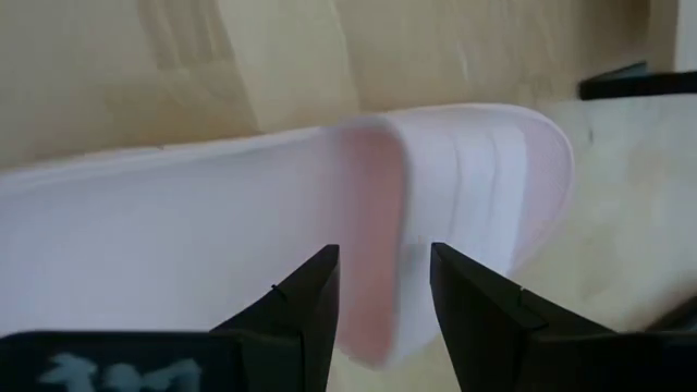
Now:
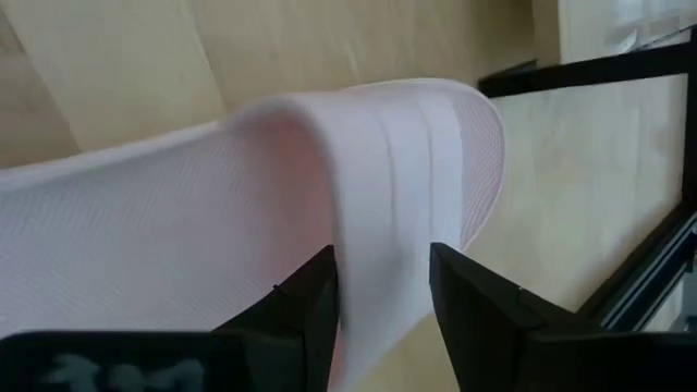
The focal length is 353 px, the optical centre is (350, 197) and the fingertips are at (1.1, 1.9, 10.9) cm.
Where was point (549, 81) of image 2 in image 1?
[657, 87]
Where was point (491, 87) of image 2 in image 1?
[593, 90]
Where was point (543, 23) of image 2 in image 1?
[660, 29]
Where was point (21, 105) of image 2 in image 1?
[224, 95]
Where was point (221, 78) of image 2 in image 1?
[358, 79]
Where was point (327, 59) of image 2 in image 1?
[443, 65]
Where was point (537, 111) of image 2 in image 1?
[638, 115]
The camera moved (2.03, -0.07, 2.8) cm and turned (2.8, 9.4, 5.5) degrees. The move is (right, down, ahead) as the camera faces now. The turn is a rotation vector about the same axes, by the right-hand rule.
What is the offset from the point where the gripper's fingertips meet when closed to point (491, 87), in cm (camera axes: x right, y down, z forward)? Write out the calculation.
Same point in image 1: (593, 90)
Lens distortion: small, but the parallax is too slight for a reliable depth
Depth ≈ 19.8 cm
Right of the camera = (x − centre x) × depth ÷ focal length = (491 − 350) × 19.8 ÷ 353 = 7.9 cm
Down from the camera = (y − centre y) × depth ÷ focal length = (87 − 197) × 19.8 ÷ 353 = -6.2 cm
From the fingertips = (right, down, depth) − fingertips = (7.9, -6.2, 19.8) − (1.1, 1.9, 10.9) = (6.8, -8.1, 8.9) cm
Between the fingers? no
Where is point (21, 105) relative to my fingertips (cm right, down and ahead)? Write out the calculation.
Same point in image 1: (224, 95)
Lens distortion: small
Corrected for the turn = (224, 95) rotated by (-2.8, -9.4, -5.5) degrees = (147, 122)
Disparity in x = 147 − 21 = 126 px
Pixels from centre = 147 − 350 = -203 px
Depth = (focal length × move right − pixels from centre × move ahead) ÷ disparity = (353 × 2.03 − (-203) × 2.8) ÷ 126 = (716.59 − (-568.4)) ÷ 126 = 1284.99 ÷ 126 = 10.2 cm
Right of the camera = (x − centre x) × depth ÷ focal length = (21 − 350) × 10.2 ÷ 353 = -9.5 cm
Down from the camera = (y − centre y) × depth ÷ focal length = (105 − 197) × 10.2 ÷ 353 = -2.7 cm
From the fingertips = (right, down, depth) − fingertips = (-9.5, -2.7, 10.2) − (1.1, 1.9, 10.9) = (-10.6, -4.6, -0.7) cm
Between the fingers? no
